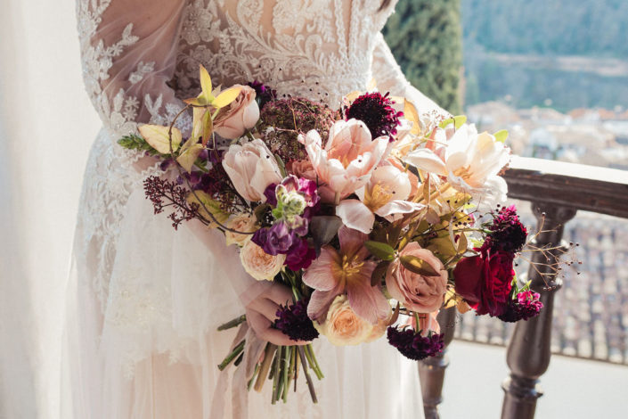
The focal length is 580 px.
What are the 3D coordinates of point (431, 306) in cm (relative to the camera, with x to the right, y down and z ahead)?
(16, 13, 76)

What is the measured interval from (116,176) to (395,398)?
728 millimetres

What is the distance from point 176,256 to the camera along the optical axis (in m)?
1.01

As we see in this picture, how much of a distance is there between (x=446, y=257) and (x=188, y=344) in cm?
51

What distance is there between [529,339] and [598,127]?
35.0ft

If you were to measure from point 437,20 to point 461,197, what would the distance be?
673 centimetres

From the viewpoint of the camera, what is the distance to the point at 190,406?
1101mm

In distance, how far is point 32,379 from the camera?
1.55 m

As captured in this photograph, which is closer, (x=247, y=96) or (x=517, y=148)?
(x=247, y=96)

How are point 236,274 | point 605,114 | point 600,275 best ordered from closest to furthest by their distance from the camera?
point 236,274
point 600,275
point 605,114

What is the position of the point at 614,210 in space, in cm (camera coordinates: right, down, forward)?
(68, 0, 132)

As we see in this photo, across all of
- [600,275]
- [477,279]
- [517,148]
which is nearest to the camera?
[477,279]

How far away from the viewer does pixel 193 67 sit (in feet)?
3.66

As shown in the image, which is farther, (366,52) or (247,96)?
(366,52)

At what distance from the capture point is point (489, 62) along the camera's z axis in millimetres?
12461

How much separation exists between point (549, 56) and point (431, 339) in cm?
1296

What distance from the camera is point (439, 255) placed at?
0.80 metres

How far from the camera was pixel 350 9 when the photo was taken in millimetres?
1162

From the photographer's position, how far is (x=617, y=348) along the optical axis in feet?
19.6

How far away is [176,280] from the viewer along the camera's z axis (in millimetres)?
1008

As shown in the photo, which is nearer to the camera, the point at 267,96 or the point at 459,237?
the point at 459,237

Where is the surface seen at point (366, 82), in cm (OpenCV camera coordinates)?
(11, -27, 124)

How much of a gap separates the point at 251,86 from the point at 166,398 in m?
0.59
